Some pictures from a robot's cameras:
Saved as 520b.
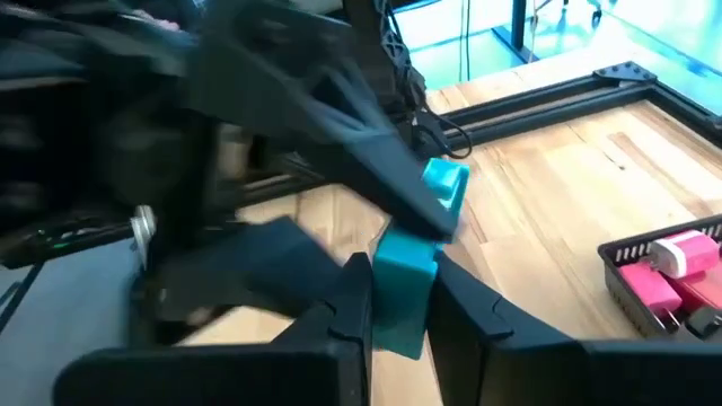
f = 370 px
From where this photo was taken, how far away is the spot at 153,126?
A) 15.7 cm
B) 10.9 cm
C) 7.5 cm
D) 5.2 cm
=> B
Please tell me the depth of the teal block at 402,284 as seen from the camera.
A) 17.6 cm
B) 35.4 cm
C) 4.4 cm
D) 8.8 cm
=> D
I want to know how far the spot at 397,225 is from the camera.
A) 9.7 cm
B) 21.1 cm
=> A
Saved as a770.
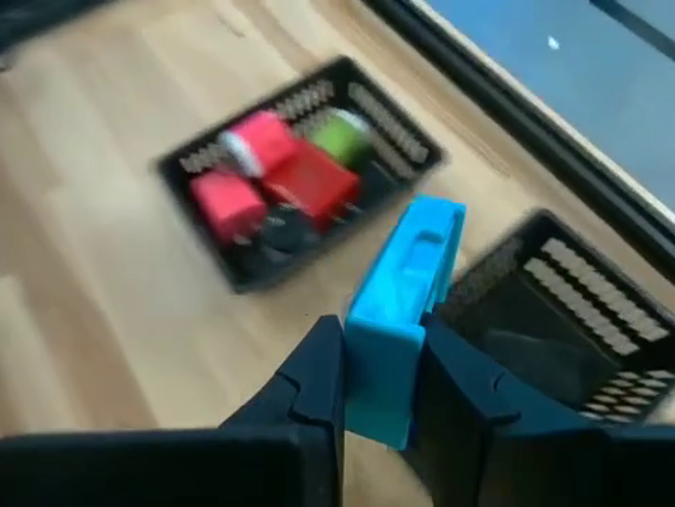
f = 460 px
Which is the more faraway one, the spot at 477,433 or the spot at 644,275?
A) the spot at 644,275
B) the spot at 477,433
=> A
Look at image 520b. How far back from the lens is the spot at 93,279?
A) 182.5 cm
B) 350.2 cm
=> A
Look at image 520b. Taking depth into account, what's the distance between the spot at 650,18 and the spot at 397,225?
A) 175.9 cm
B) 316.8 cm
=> B
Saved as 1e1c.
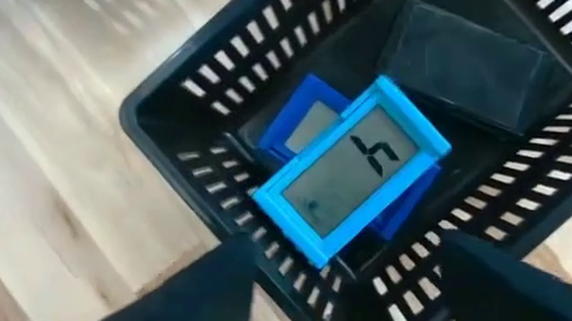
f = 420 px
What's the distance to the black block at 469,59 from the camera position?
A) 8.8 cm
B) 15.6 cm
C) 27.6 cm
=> B
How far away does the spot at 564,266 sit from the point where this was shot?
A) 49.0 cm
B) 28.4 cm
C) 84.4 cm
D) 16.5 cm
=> D
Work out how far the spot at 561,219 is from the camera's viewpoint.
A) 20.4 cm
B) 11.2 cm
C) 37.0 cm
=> B
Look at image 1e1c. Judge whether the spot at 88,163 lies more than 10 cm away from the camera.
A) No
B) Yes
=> B
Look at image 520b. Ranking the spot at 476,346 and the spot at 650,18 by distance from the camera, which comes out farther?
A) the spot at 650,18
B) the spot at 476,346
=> A
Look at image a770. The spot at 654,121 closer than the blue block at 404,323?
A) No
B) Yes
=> A
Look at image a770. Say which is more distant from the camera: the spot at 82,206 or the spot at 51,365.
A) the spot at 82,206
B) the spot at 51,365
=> A
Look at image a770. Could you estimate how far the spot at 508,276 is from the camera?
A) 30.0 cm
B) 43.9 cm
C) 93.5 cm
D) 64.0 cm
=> A
